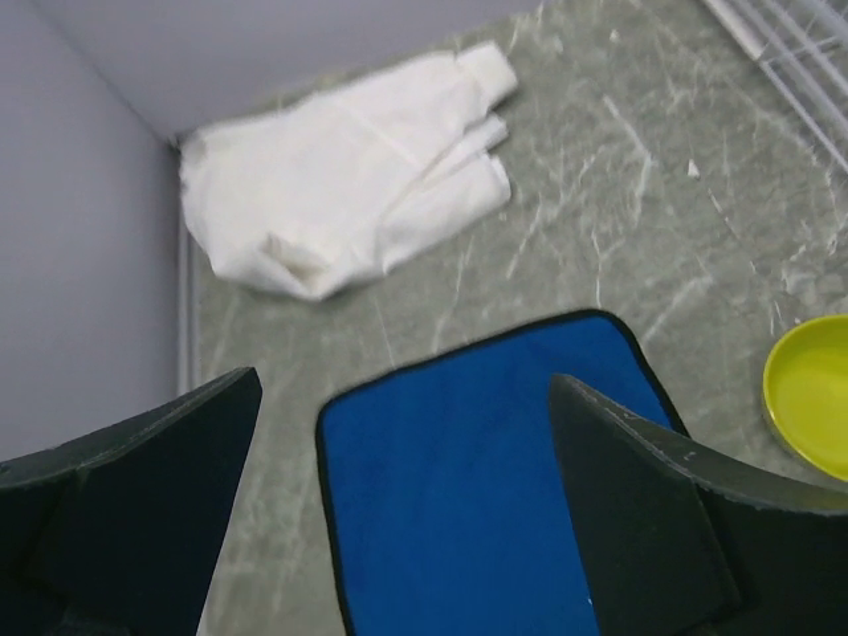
If a pan meant to centre the dish rack at pixel column 796, row 39 went the wrong way, which edge of the view would the dish rack at pixel column 796, row 39 drift toward, right or left?
right
If the hand sits mid-frame, which side of it, right or left, has more room to spare because of the dish rack at pixel column 796, row 39?
left
Where would the yellow bowl at pixel column 804, row 378 land, bottom or top, once the image is given a quarter-turn clockwise?
bottom
